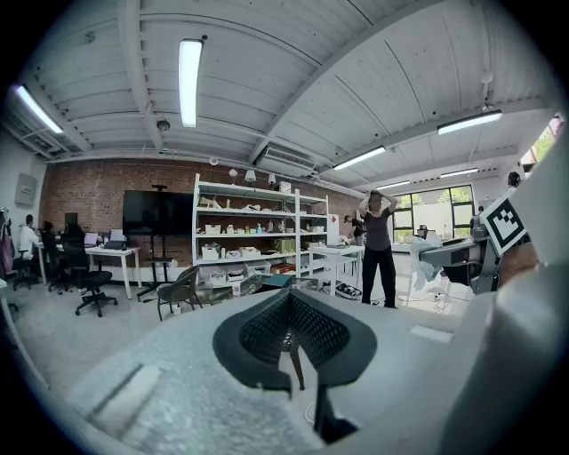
Which is the more faraway one, the spot at pixel (384,129) or the spot at pixel (276,219)? Tell me briefly. The spot at pixel (276,219) is further away.
Give me the range from the camera to the spot at pixel (250,273). Tell me briefly. Looks like 2.20 m.
Camera distance of the spot at pixel (376,277)? Tell me briefly. 2.56 m from the camera.
How far away from the viewer does the spot at pixel (218,122) sit? Tell me briefly. The spot at pixel (218,122) sits about 1.71 m away.
Camera-to-spot at pixel (180,150) range? Tell me briefly. The camera is 2.04 m from the spot at pixel (180,150).
Less than 4 m from the camera: is that where the spot at pixel (240,126) is? Yes.
how far is the spot at pixel (180,150) from the spot at pixel (384,129) in real life
Tell me briefly. Estimated: 3.83 m.
